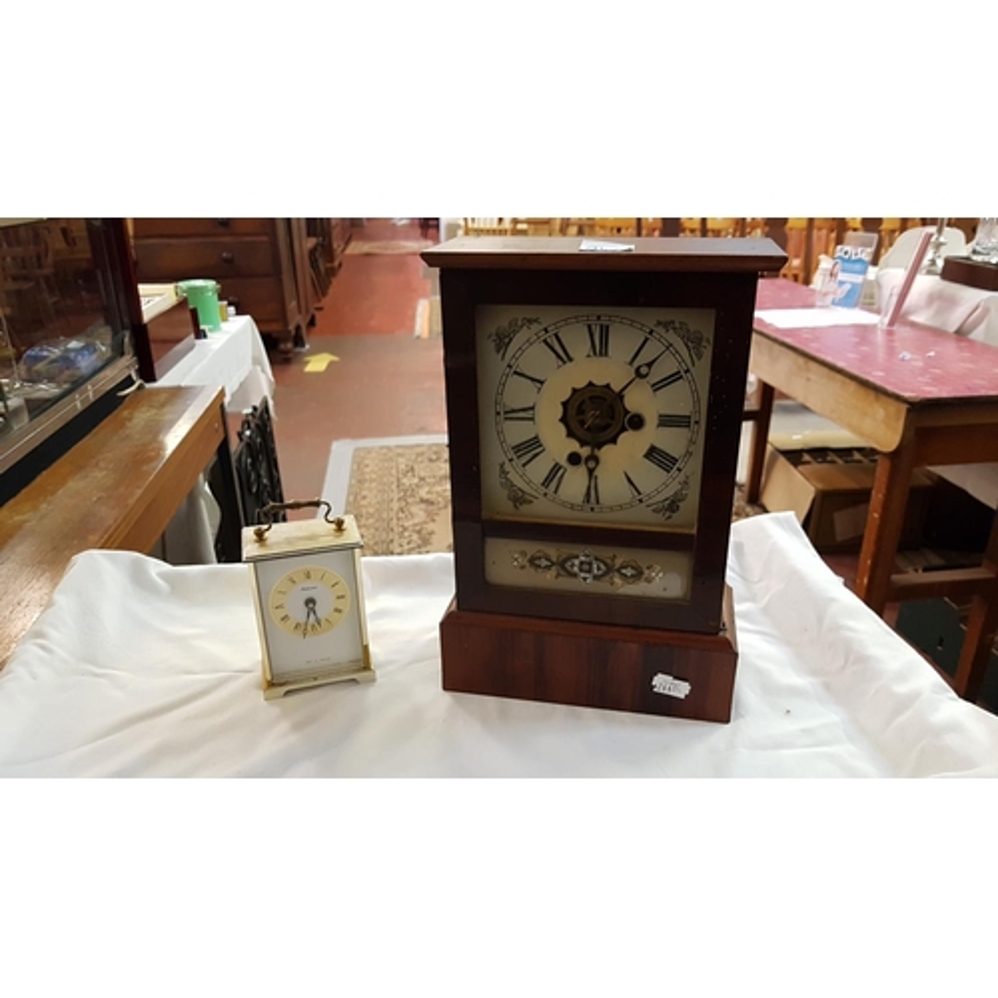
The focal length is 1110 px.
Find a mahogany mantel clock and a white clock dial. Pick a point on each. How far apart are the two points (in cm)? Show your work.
Mahogany mantel clock: at (595, 466), depth: about 78.0 cm
White clock dial: at (593, 414), depth: about 77.3 cm
Offset across the image: about 3.6 cm
Depth offset = 78.0 - 77.3 = 0.7 cm
Total distance = sqrt(offset across the image^2 + depth offset^2) = sqrt(3.6^2 + 0.7^2) = 3.7 cm
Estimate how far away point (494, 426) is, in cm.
78.0
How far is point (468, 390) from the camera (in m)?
0.771
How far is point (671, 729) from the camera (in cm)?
78.2
